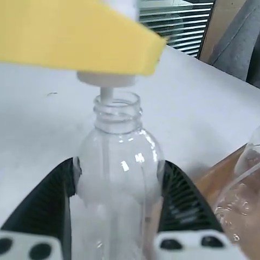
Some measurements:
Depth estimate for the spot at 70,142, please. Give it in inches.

The depth is 11.7 in.

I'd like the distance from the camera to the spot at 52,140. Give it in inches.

The spot at 52,140 sits about 11.6 in away.

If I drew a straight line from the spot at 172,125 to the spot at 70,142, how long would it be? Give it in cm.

It's about 14.5 cm.

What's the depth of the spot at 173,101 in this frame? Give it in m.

I'd estimate 0.401 m.

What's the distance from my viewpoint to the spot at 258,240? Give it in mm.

Looks like 234 mm.

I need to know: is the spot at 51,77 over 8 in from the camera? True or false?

True.

